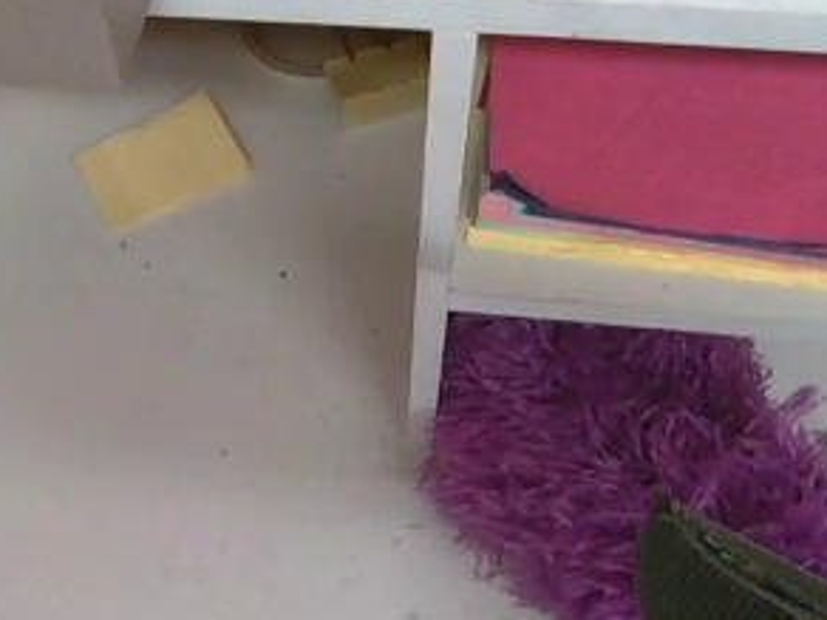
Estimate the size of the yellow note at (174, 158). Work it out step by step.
Actual size ≈ 7.6 cm
Opposite edges: (93, 199), (230, 131)
Size in pixels = √((230 - 93)² + (199 - 131)²) = 153 px
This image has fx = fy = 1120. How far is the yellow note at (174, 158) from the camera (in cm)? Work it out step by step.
Distance = focal length · actual size / size in pixels = 1120 · 7.6 / 153 = 55.6 cm
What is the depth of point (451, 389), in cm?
44.9
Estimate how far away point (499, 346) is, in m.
0.44
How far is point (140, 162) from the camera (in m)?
0.55
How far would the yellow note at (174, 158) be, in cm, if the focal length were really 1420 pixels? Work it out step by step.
Distance = focal length · actual size / size in pixels = 1420 · 7.6 / 153 = 70.5 cm
